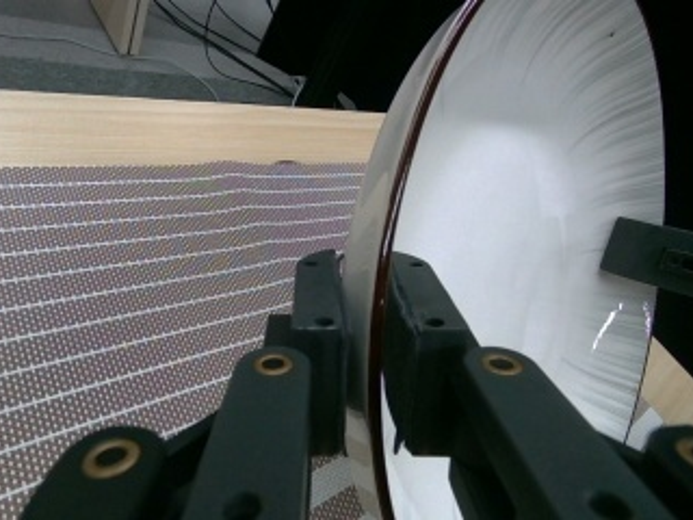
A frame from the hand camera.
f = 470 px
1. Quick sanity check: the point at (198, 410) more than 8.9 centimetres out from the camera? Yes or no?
Yes.
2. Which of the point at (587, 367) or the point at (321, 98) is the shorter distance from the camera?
The point at (587, 367).
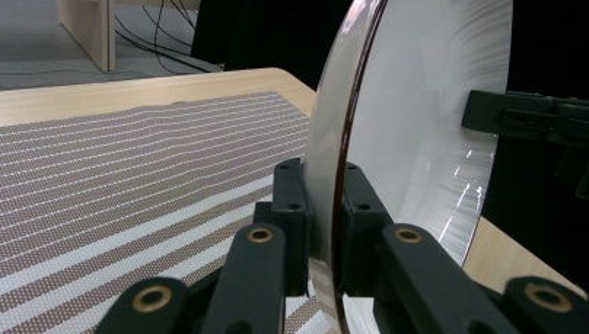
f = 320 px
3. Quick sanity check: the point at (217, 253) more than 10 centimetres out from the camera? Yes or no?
Yes.
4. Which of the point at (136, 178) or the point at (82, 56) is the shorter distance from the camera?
The point at (136, 178).
